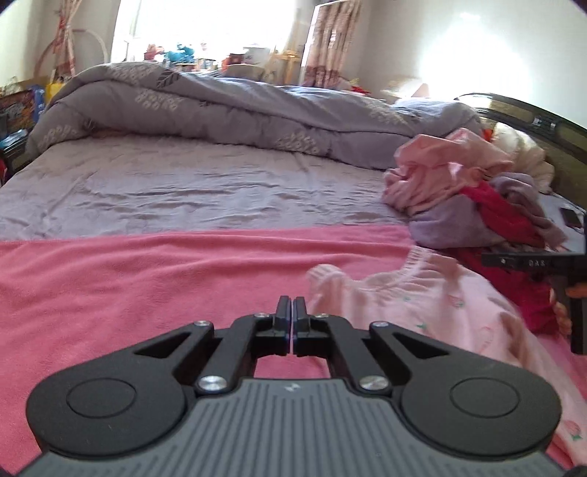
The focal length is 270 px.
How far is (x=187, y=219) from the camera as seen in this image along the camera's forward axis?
0.363 meters

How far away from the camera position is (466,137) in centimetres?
46.3

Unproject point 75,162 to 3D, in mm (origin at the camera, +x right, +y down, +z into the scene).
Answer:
(-505, -173, 460)

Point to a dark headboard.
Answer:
(532, 121)

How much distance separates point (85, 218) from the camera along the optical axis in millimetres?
305

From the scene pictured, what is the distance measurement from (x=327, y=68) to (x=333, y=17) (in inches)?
18.95

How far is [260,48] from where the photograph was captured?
6.363ft

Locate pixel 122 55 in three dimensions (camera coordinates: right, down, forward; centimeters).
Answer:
(-166.1, -174.5, 178.7)

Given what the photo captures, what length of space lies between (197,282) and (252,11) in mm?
2823

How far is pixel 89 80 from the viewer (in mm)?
550

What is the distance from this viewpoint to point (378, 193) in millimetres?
656

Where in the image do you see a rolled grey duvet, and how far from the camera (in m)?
(220,106), 0.708 m

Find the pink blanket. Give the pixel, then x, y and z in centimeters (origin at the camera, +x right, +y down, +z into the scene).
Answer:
(147, 279), at (-14.3, 4.0, 23.5)

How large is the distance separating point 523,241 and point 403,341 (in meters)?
0.448

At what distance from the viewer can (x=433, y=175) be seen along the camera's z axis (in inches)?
18.94

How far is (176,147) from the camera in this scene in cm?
64.6

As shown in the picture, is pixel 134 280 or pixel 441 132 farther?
pixel 441 132

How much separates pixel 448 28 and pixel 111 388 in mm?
2209

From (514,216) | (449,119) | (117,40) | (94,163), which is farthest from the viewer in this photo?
(117,40)

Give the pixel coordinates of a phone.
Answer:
(572,217)

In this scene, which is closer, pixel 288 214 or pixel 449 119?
pixel 288 214
